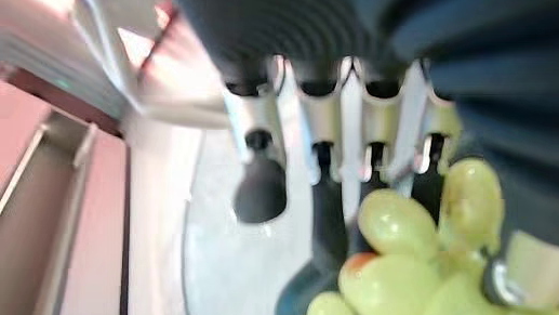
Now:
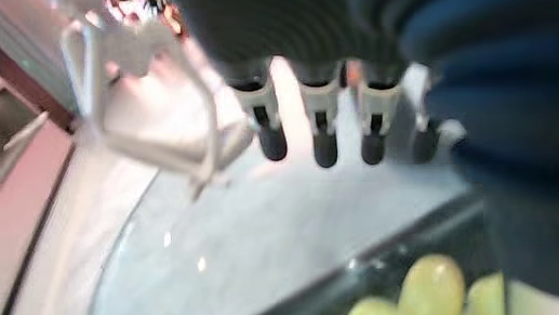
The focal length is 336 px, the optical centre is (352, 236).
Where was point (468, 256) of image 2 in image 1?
hidden
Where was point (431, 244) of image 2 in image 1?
hidden
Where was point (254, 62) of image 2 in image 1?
on the gripper
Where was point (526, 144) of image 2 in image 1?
on the gripper
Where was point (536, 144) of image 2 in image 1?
on the gripper
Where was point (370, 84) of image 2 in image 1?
on the gripper
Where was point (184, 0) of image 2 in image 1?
on the gripper
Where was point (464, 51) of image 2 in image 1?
on the gripper
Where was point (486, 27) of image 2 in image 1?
on the gripper
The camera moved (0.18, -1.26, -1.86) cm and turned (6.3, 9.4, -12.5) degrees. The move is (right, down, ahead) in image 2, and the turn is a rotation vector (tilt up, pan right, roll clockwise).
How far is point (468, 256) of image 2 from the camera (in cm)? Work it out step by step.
Same point in image 1: hidden, so can't triangulate
Estimated depth ≈ 24.9 cm
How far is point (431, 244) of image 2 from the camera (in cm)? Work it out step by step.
Same point in image 1: hidden, so can't triangulate
Estimated depth ≈ 27.5 cm
